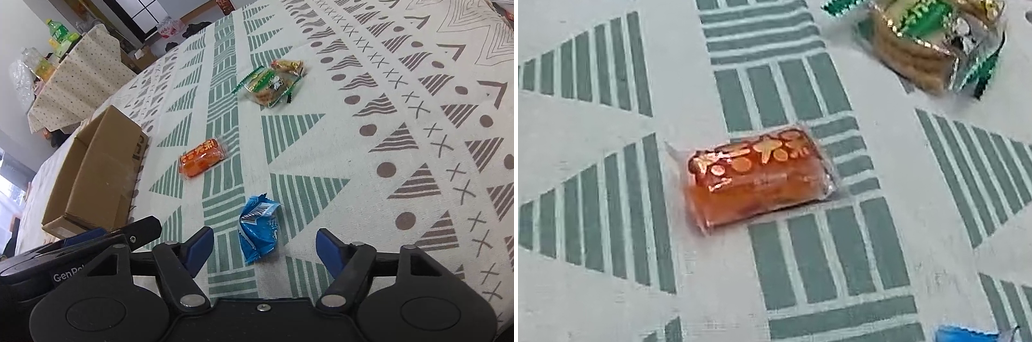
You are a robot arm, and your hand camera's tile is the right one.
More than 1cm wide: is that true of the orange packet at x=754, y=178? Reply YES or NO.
YES

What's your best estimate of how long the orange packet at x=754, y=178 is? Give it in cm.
5.4cm end to end.

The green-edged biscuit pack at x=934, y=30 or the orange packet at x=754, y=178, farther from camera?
That would be the green-edged biscuit pack.

